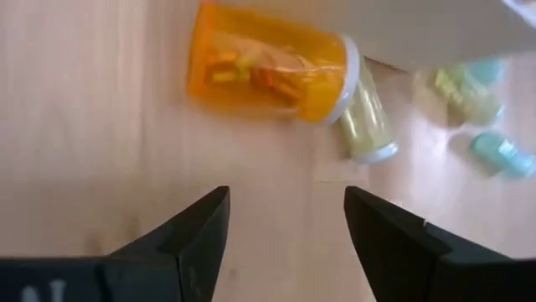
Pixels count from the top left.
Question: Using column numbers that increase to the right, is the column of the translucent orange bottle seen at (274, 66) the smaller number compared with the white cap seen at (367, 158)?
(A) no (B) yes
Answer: B

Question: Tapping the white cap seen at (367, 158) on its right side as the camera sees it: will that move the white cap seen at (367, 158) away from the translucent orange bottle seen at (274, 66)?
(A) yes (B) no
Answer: B

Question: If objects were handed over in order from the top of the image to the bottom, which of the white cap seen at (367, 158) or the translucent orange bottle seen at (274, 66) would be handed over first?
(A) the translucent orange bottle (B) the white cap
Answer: A

